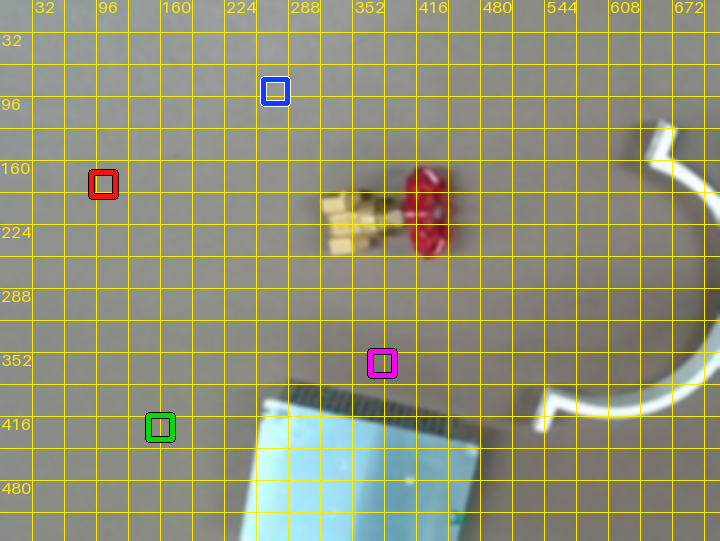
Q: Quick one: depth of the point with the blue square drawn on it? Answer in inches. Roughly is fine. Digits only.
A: 22
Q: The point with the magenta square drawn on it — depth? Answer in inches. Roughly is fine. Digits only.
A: 23
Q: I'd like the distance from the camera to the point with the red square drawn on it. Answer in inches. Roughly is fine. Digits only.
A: 23
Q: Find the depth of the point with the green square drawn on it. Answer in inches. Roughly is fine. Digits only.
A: 24
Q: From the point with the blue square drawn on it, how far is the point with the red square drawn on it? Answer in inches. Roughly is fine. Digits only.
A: 5
